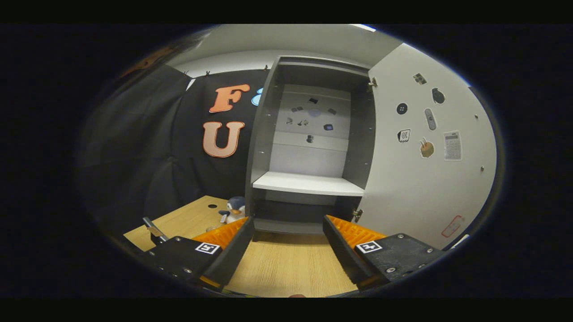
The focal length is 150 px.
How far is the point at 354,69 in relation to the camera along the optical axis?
0.43 metres

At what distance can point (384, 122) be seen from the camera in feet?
1.14

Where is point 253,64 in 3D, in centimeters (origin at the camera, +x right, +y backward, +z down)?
(-28.5, -89.0, -94.7)

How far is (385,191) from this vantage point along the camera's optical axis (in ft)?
1.02

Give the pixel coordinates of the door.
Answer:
[425,178]

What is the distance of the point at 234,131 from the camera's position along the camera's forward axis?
34.95 inches

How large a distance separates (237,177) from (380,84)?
3.180ft

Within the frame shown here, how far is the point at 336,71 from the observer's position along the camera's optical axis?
470 millimetres

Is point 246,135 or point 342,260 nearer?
point 342,260

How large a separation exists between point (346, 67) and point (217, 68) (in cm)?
110.9

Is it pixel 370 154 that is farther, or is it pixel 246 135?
pixel 246 135

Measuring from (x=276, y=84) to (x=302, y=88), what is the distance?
268 millimetres

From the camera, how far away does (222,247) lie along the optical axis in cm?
7.9

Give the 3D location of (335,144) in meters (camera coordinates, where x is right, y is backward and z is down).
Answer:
(0.262, -0.732, -0.125)

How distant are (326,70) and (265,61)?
0.75 m

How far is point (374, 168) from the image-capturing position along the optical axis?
0.40m

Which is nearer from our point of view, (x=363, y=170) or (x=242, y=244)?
(x=242, y=244)

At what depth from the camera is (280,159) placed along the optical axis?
767 mm
